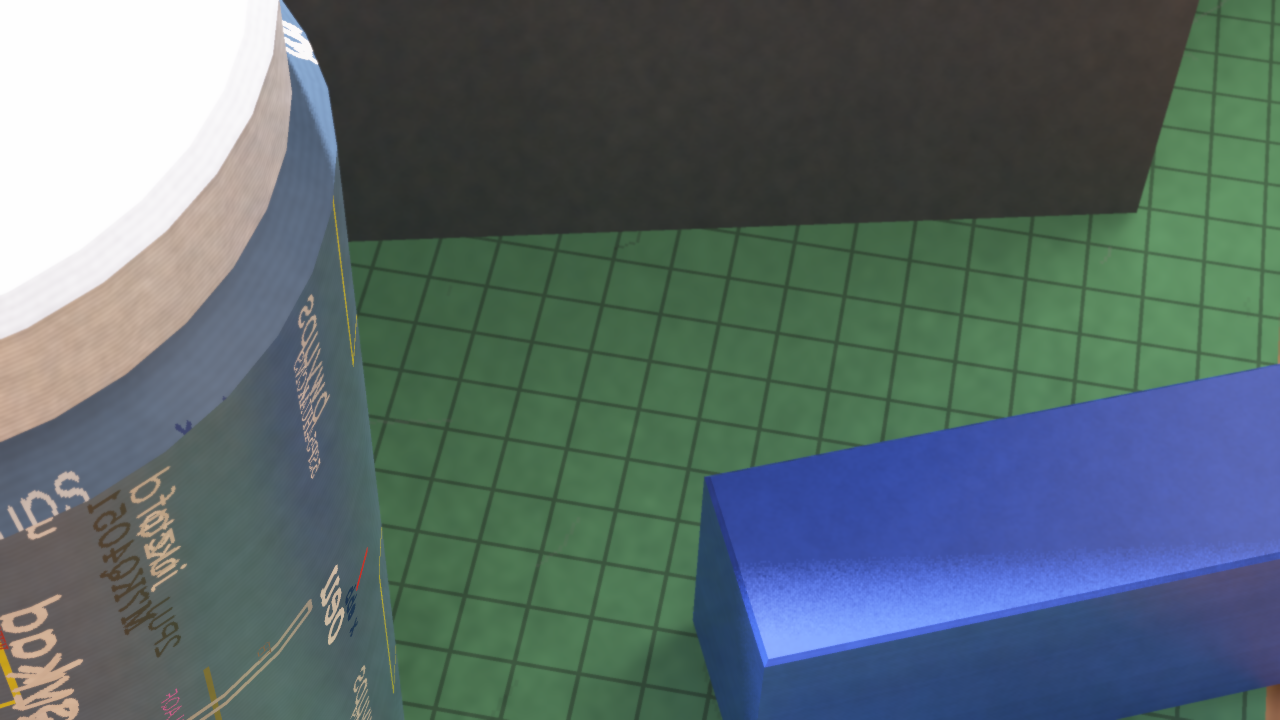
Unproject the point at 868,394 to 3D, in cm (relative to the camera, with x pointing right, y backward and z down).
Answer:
(3.2, -34.1, 0.5)

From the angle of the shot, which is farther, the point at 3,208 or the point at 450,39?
the point at 450,39

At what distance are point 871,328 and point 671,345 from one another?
0.029m

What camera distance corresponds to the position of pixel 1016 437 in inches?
11.59

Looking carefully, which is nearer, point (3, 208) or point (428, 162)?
point (3, 208)

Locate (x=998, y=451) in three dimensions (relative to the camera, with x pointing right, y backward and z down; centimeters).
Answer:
(4.3, -29.3, 1.1)

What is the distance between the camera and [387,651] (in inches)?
10.15

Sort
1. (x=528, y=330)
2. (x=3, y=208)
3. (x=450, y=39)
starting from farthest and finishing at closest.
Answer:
(x=528, y=330), (x=450, y=39), (x=3, y=208)

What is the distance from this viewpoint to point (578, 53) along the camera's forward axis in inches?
12.85

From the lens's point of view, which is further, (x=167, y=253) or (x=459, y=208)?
(x=459, y=208)

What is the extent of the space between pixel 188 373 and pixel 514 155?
0.528ft

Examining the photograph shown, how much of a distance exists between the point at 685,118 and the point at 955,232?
0.048m

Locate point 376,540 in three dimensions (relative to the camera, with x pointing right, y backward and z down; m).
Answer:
(-0.026, -0.243, 0.018)

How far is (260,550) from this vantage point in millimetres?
205

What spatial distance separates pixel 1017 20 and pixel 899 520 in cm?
7.9

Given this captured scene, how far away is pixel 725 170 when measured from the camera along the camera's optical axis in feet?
1.141

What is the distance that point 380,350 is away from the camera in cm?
34.4

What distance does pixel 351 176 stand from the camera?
0.344 meters

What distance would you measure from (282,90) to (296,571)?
47mm

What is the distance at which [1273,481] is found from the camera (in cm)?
29.1

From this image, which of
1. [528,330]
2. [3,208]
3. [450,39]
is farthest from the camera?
[528,330]

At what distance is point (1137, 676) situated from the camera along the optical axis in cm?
30.2

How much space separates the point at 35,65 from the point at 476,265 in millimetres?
175
